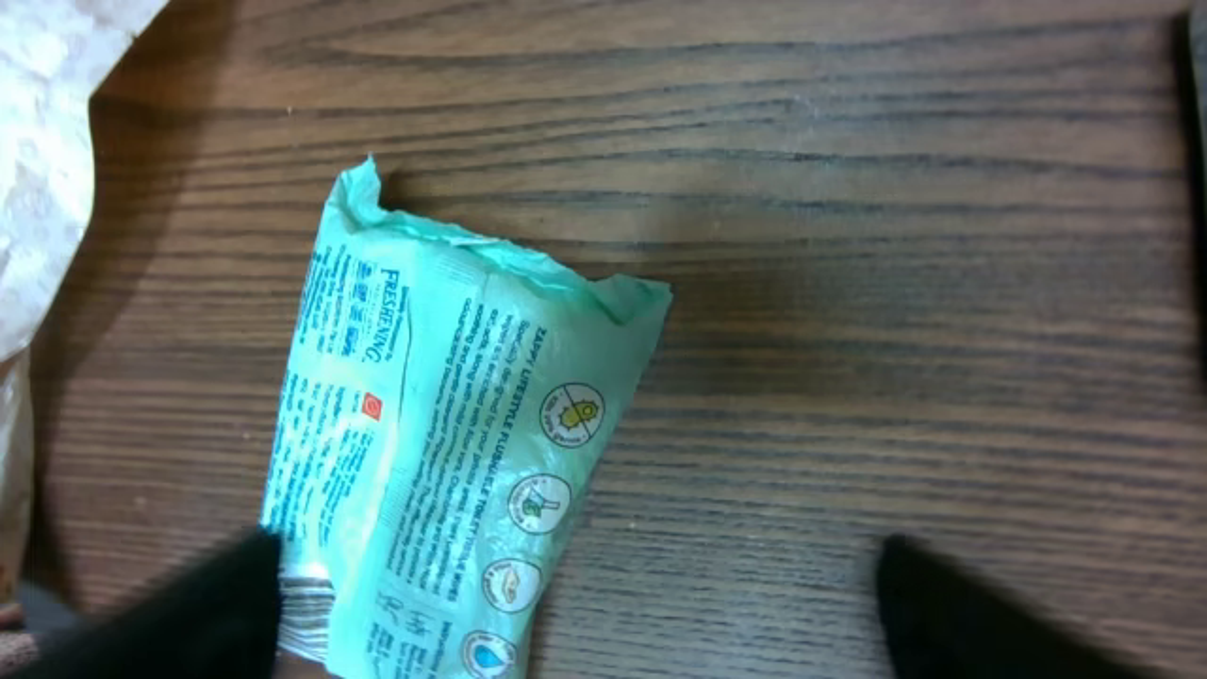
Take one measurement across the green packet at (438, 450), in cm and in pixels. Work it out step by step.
Physical size: about 7.0 cm
Edge pixels: (284, 389), (580, 507)
Size in the image = sqrt((580 - 284)^2 + (507 - 389)^2) = 319 px
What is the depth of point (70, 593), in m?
0.19
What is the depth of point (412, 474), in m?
0.12
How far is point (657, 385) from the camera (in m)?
0.14
